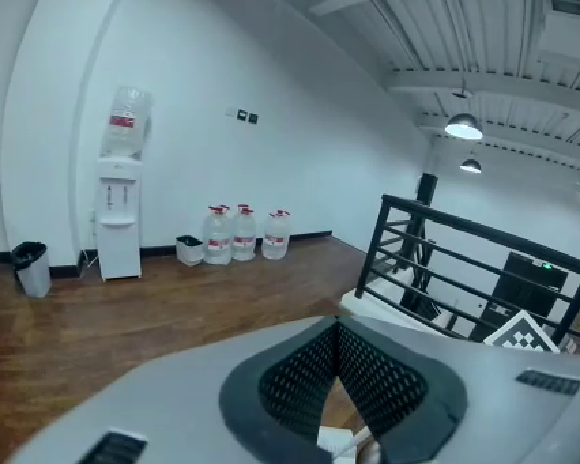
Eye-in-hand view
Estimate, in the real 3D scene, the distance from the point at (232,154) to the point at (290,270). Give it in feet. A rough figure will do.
About 4 feet
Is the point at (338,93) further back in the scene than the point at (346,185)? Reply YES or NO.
NO
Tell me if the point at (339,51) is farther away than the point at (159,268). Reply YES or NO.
YES
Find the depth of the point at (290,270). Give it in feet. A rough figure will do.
About 7 feet
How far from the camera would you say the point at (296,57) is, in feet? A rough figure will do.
About 6 feet
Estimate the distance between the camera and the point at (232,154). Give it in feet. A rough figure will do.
About 6 feet
